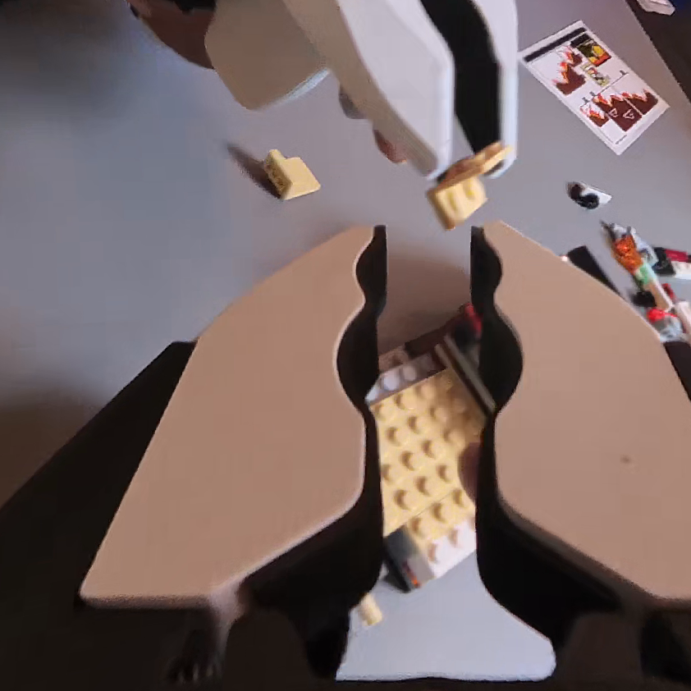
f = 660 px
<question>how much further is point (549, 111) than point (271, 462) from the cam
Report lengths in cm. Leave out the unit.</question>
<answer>26.0</answer>
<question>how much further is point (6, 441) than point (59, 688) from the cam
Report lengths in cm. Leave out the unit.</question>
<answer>11.4</answer>
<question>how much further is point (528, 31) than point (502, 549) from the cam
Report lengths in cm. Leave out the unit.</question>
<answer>30.0</answer>
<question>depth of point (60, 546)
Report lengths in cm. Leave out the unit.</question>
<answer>7.4</answer>
